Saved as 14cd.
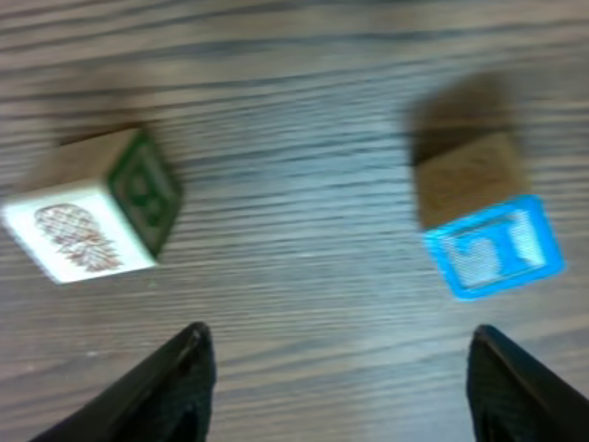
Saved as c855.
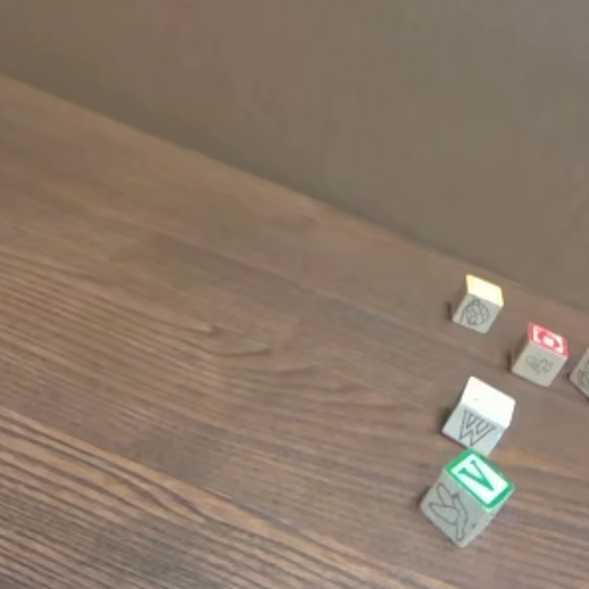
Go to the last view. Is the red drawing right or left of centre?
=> right
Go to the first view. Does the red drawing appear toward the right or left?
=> left
